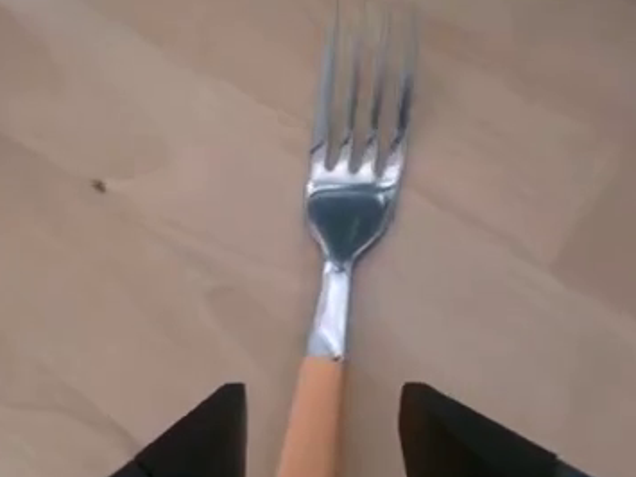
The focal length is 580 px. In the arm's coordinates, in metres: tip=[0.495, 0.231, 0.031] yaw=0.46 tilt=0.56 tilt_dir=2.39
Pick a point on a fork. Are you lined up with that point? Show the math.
Fork: pixel (323, 307)
Going straight down, the gripper lands at: (350, 404)
Gap right in the picture ≈ -0.007 m
Gap up in the picture ≈ 0.025 m
Picture right, in the arm's axes = (cos(yaw), sin(yaw)) = (cos(0.46), sin(0.46)) = (0.896, 0.444)
Picture up, in the arm's axes = (-sin(yaw), cos(yaw)) = (-0.444, 0.896)
Move = gap right × picture right + gap up × picture up = -0.007 × (0.896, 0.444) + 0.025 × (-0.444, 0.896) = (-0.017, 0.019) m
Target = tip + move = (0.495, 0.231) + (-0.017, 0.019) = (0.478, 0.250) m
Distance to move = √((-0.017)² + 0.019²) = 0.025 m
Lined up (within 0.02 m)? 0.025 ≥ 0.02, so no
